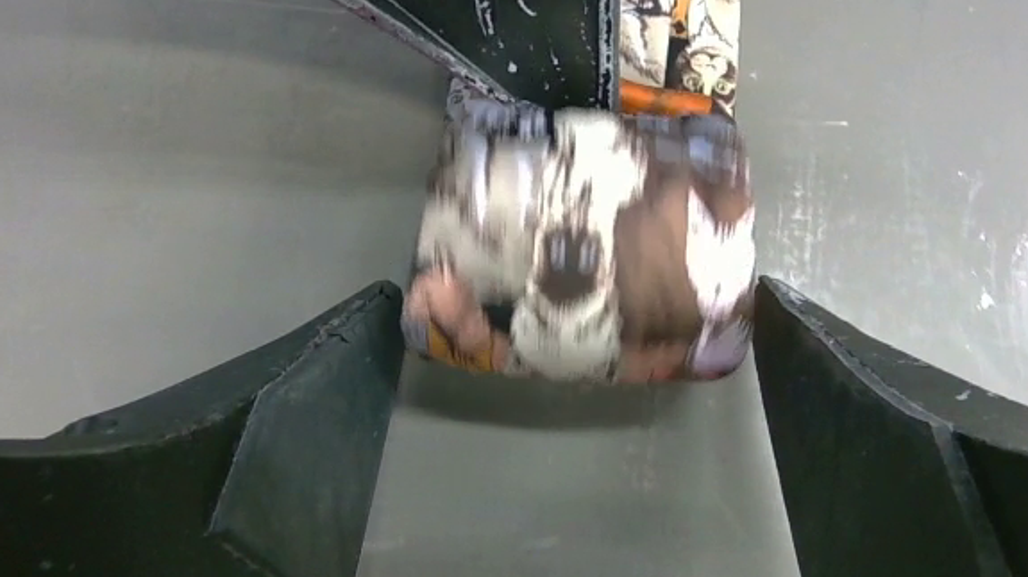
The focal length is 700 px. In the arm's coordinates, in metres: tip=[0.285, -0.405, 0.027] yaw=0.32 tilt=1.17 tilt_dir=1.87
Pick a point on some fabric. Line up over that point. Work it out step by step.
Fabric: pixel (587, 247)
Going straight down, the gripper lands at: (575, 298)
Offset right in the image ≈ 0.001 m
Offset up in the image ≈ 0.003 m
Image right, in the arm's axes = (cos(yaw), sin(yaw)) = (cos(0.32), sin(0.32)) = (0.949, 0.315)
Image up, in the arm's axes = (-sin(yaw), cos(yaw)) = (-0.315, 0.949)
Move = offset right × image right + offset up × image up = 0.001 × (0.949, 0.315) + 0.003 × (-0.315, 0.949) = (0.000, 0.003) m
New position = tip + move = (0.285, -0.405) + (0.000, 0.003) = (0.285, -0.402) m
Length of the move = √(0.000² + 0.003²) = 0.003 m
Lined up before moving (within 0.02 m)? 0.003 < 0.02, so yes
